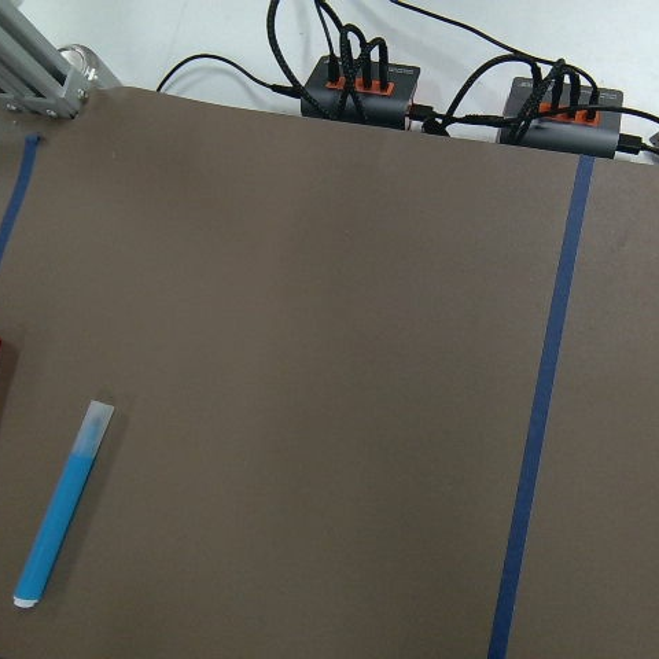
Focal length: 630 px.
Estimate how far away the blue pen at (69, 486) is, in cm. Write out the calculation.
Real size ≈ 13.2 cm
Opposite edges: (23, 607), (102, 403)
Size in the image = sqrt((102 - 23)^2 + (607 - 403)^2) = 219 px
Distance = focal length * real size / size in the image = 630 * 13.2 / 219 = 38.0 cm
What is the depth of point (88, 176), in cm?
46.9
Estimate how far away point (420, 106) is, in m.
0.543
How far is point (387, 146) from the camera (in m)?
0.450
